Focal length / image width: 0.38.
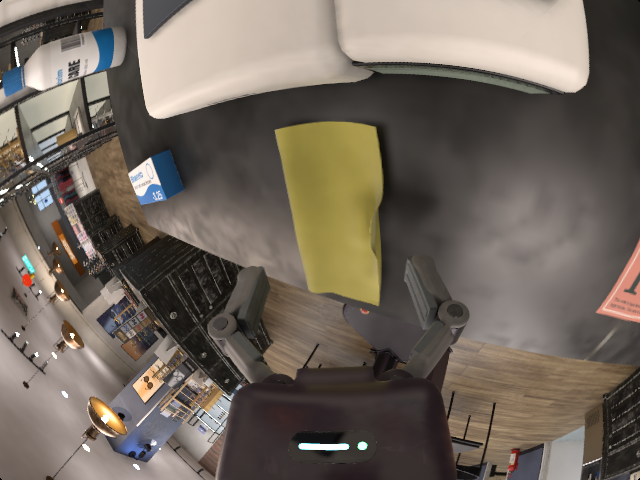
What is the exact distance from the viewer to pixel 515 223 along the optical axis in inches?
3.87

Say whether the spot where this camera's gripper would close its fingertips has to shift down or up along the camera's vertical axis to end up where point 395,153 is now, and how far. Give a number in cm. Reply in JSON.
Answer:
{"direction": "up", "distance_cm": 6.1}

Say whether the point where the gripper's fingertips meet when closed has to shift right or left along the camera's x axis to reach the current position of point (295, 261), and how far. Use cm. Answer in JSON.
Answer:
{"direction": "left", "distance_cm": 2.9}

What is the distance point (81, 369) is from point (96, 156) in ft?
16.180

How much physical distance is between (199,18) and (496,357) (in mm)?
1967

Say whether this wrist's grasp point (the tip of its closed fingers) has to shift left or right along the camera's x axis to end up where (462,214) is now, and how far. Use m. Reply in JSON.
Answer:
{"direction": "right", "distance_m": 0.069}

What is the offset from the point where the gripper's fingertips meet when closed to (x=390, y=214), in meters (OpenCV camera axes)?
(0.033, -0.031, 0.017)

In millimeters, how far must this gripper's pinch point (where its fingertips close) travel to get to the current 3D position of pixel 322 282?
74

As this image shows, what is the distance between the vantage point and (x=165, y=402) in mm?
2727

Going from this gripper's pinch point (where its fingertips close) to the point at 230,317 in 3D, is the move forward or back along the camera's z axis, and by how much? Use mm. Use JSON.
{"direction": "back", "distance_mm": 29}

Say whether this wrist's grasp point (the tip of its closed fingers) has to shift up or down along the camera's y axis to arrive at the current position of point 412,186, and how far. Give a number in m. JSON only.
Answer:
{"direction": "up", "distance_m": 0.045}

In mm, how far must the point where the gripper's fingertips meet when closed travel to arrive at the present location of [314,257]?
59

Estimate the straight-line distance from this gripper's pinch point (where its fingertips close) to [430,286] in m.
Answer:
0.047

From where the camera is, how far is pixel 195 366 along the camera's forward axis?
1751 mm

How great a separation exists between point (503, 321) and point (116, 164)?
14.753 feet

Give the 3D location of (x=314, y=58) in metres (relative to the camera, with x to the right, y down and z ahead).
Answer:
(-0.002, -0.057, 0.061)

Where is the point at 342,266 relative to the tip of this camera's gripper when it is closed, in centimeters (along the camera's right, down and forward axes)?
(0.9, 0.4, 5.8)

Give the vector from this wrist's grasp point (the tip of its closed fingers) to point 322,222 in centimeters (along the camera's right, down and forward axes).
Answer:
(-0.6, -2.8, 4.0)

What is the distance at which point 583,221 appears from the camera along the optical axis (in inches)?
2.85

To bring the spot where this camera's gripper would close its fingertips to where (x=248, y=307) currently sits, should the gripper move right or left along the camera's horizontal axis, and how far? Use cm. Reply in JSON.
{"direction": "left", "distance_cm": 3.8}
